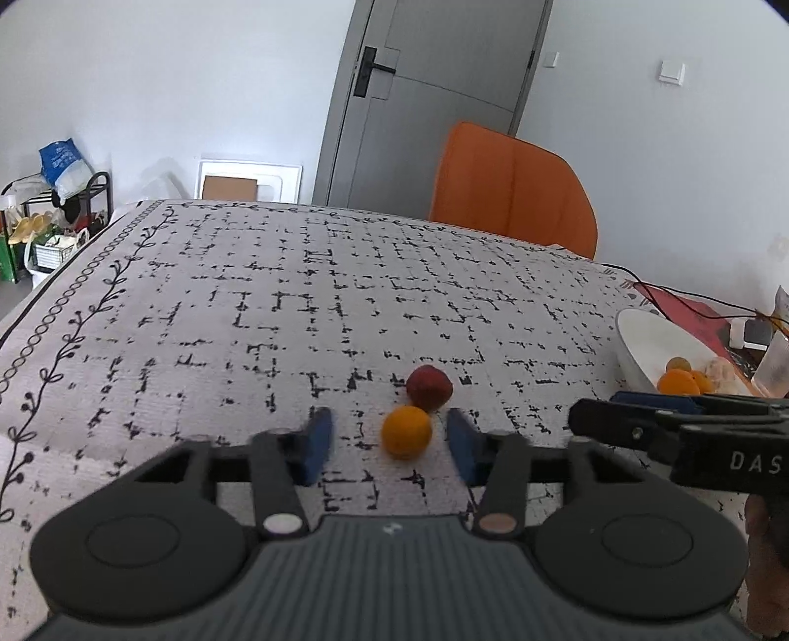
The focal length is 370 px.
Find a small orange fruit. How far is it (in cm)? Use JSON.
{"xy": [407, 430], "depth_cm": 15.8}
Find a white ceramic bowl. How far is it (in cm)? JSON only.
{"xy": [650, 339], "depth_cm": 30.0}
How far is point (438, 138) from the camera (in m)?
1.523
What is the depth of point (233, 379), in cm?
17.3
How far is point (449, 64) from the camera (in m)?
1.313
